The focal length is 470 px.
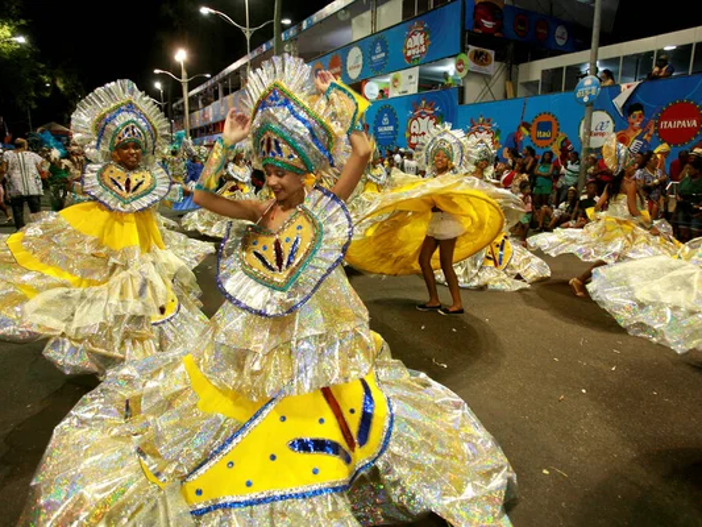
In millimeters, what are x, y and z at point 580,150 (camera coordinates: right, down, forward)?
(5651, -2777, 11540)

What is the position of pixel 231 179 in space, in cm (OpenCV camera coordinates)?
(-252, -176, 1002)

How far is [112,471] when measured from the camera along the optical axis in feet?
6.21

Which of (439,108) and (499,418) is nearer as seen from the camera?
(499,418)

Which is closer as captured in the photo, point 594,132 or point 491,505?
point 491,505

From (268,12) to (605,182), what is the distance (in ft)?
126

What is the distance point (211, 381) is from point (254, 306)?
14.1 inches

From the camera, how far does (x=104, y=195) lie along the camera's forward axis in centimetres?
342

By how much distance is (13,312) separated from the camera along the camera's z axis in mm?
3110

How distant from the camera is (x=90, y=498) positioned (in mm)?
1802

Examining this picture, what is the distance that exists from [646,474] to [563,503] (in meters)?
0.60

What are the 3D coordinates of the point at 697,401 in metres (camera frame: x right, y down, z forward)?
(2.44, 0.97, 3.28)

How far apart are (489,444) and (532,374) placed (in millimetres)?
1653

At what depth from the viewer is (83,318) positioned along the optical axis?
10.4 feet

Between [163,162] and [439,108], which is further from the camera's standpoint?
[439,108]

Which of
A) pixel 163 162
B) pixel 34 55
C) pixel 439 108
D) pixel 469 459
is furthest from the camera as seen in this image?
pixel 34 55

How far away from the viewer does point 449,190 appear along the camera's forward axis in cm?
391

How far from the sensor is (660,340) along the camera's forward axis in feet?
6.99

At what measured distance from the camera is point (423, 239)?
16.4ft

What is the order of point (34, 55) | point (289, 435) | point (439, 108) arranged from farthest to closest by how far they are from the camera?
point (34, 55), point (439, 108), point (289, 435)

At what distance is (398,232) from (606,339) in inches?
88.3

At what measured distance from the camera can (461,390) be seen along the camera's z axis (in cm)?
347

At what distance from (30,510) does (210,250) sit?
3.31 meters
